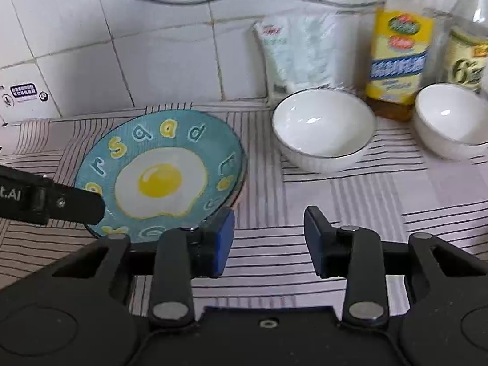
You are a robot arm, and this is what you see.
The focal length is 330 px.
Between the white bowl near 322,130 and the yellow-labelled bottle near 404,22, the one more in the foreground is the yellow-labelled bottle.
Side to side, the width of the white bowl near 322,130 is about 12 centimeters.
